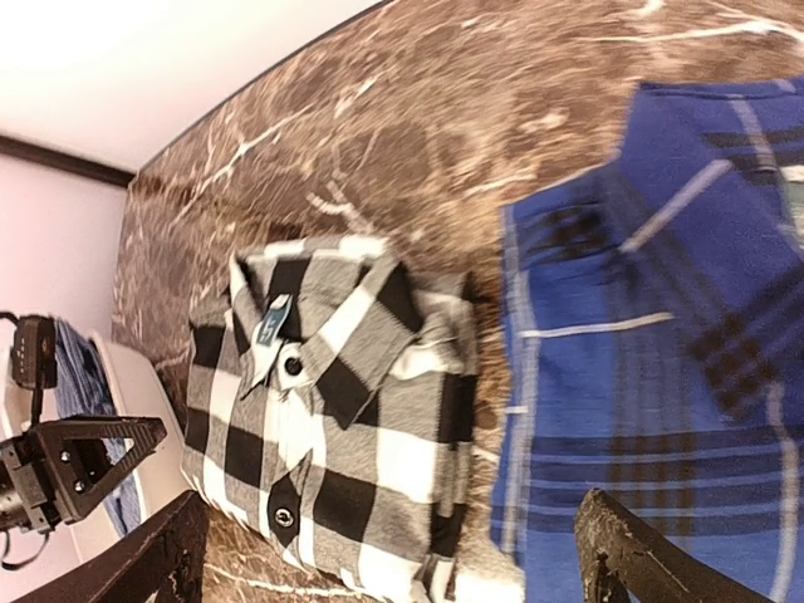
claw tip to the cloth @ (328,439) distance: 158 mm
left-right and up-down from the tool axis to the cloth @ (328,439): left by 38 mm, down by 91 mm
